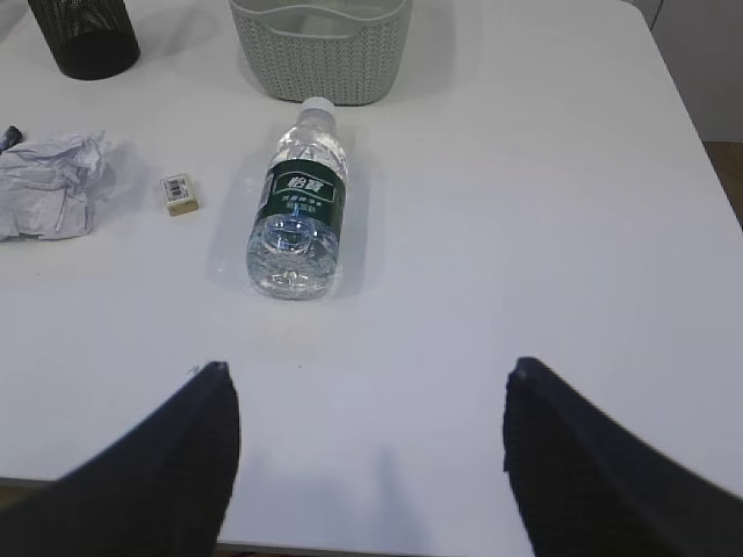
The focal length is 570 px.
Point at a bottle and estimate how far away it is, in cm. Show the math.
Location: (295, 237)
Endpoints: (262, 193), (344, 203)
Size in the image = sqrt((344 - 262)^2 + (203 - 193)^2) = 83 px
True size: about 5.7 cm
Depth = focal length * true size / size in the image = 570 * 5.7 / 83 = 39.1 cm
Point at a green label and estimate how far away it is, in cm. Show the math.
Location: (303, 188)
Endpoints: (264, 186), (344, 203)
Size in the image = sqrt((344 - 264)^2 + (203 - 186)^2) = 82 px
True size: about 5.6 cm
Depth = focal length * true size / size in the image = 570 * 5.6 / 82 = 38.9 cm
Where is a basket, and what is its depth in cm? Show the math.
Location: (331, 49)
Endpoints: (245, 52), (402, 52)
Size in the image = 402 - 245 = 157 px
True size: about 13.7 cm
Depth = focal length * true size / size in the image = 570 * 13.7 / 157 = 49.7 cm
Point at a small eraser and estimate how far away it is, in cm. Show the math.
Location: (179, 192)
Endpoints: (165, 198), (194, 190)
Size in the image = sqrt((194 - 165)^2 + (198 - 190)^2) = 30 px
True size: about 2.2 cm
Depth = focal length * true size / size in the image = 570 * 2.2 / 30 = 41.8 cm
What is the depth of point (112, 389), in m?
0.355
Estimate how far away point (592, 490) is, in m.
0.079
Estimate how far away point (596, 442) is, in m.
0.084
